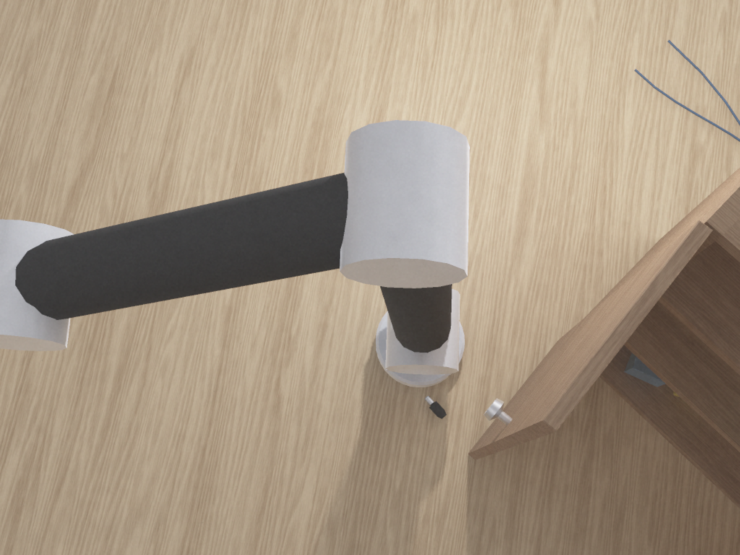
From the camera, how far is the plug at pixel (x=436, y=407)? approx. 4.4 ft
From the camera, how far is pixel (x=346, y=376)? approx. 4.5 ft
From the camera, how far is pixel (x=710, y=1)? approx. 4.9 ft
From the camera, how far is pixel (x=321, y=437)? approx. 4.4 ft
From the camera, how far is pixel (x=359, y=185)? approx. 2.3 ft
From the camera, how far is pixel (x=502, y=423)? approx. 3.7 ft
